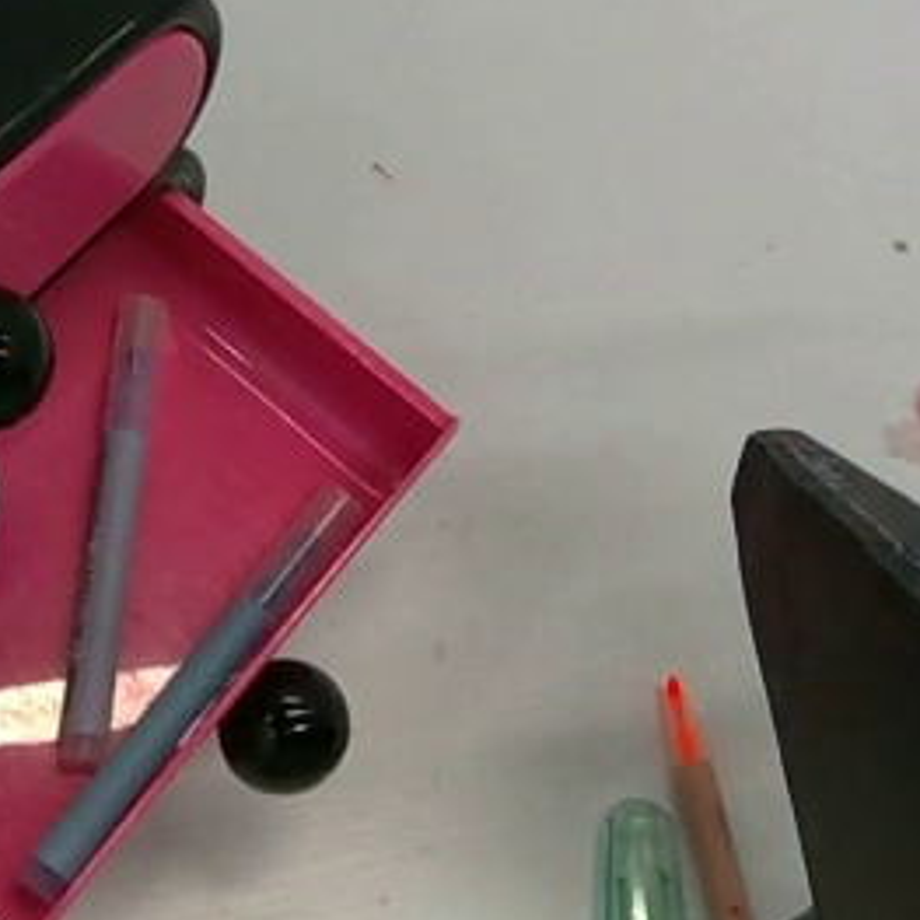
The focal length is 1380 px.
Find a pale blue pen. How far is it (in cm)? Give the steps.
Pixel: (145, 746)
Endpoints: (35, 890), (344, 497)
Span in pixels = √((344 − 35)² + (890 − 497)²) = 500 px
Physical span ≈ 11.6 cm
Depth = focal length × physical span ÷ span in pixels = 1380 × 11.6 ÷ 500 = 32.0 cm
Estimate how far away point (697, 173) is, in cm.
53.6
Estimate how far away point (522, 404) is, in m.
0.47
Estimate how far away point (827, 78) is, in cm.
57.6
